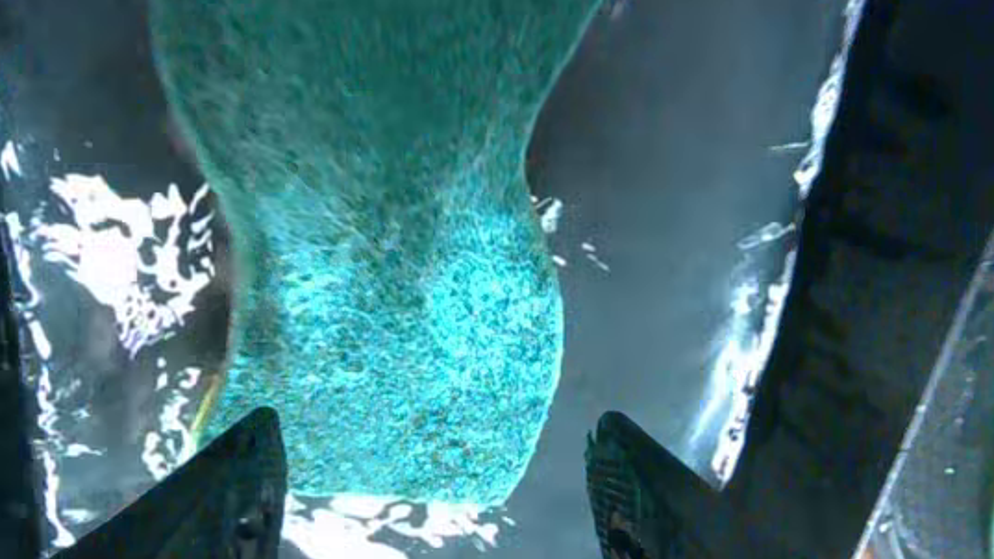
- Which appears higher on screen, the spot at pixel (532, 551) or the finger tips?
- The finger tips are higher in the frame.
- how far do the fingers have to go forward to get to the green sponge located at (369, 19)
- Something like 4.2 cm.
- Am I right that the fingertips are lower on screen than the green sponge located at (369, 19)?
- Yes.
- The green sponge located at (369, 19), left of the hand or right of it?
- The green sponge located at (369, 19)? left.
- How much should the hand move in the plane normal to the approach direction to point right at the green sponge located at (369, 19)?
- You'd move 1.2 cm to the left and 5.9 cm up.
